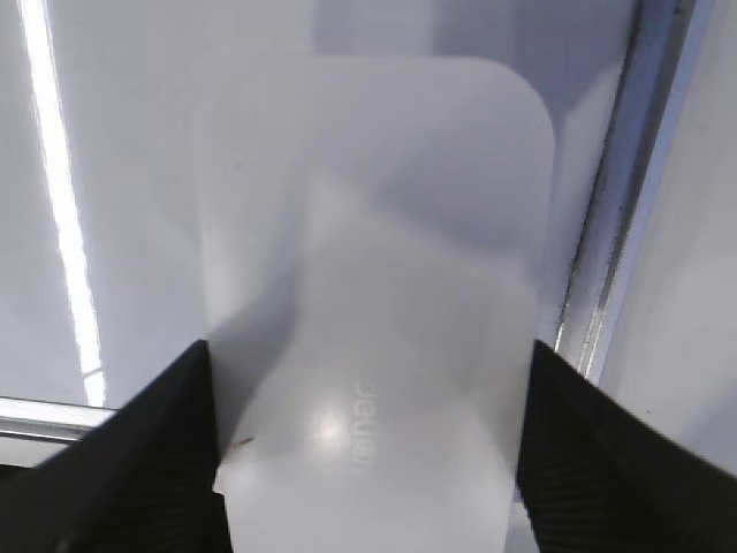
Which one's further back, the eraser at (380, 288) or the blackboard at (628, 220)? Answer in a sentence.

The blackboard lies farther out.

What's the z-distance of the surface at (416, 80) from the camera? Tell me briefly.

Around 9.0 cm.

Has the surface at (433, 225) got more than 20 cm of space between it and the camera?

no

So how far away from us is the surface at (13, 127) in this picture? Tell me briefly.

19.1 cm, roughly.

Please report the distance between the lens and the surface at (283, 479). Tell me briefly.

Roughly 11.4 cm.

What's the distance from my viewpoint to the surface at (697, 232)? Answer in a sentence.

Its depth is about 19.2 cm.

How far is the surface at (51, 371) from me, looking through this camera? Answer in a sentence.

The surface at (51, 371) sits about 23.2 cm away.

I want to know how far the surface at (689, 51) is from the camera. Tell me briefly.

Roughly 16.1 cm from the viewpoint.

